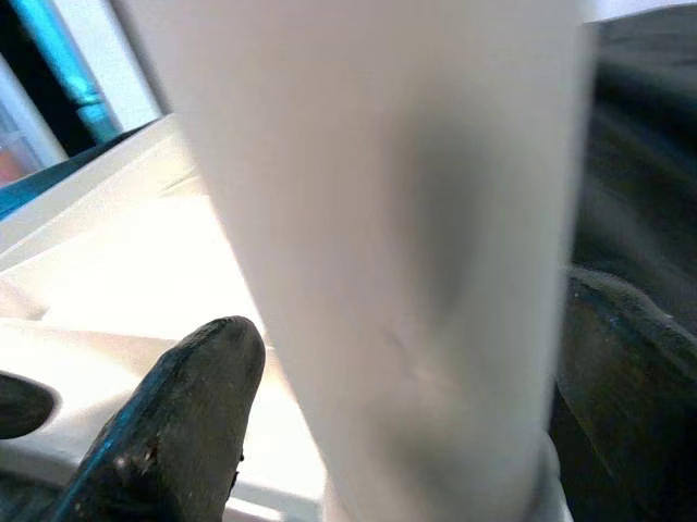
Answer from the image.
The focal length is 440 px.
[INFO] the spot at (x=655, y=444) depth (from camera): 6.4 cm
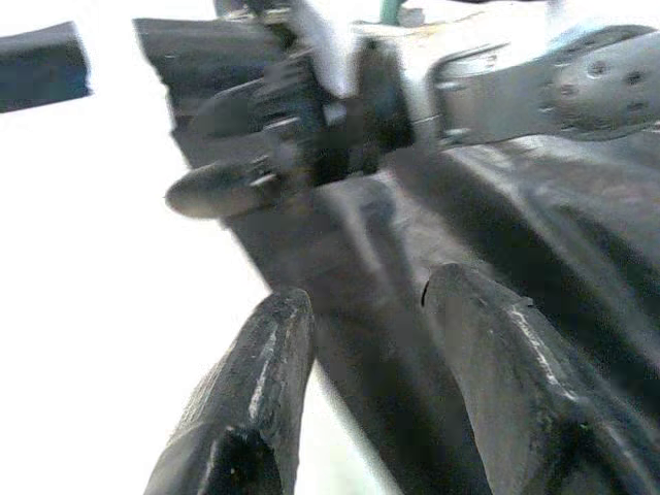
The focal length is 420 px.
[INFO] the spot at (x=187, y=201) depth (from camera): 19.3 cm
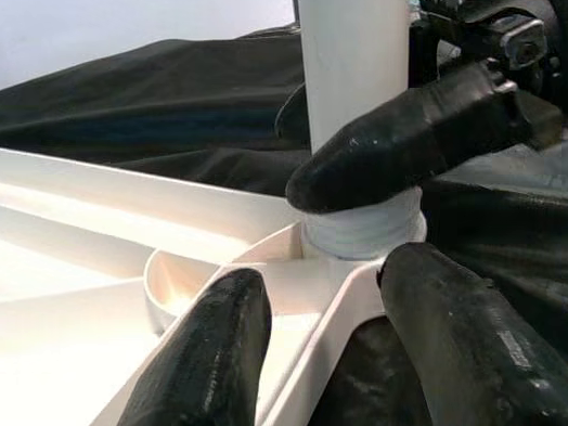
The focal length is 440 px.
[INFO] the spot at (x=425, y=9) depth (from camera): 14.9 cm
